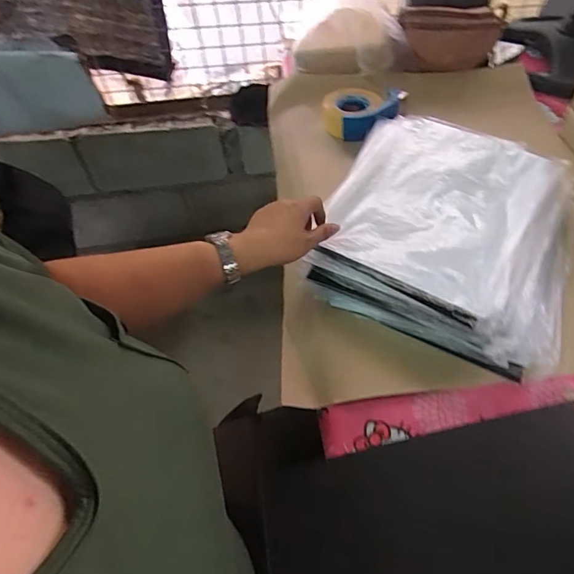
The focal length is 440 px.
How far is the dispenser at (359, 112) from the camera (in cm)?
92.0
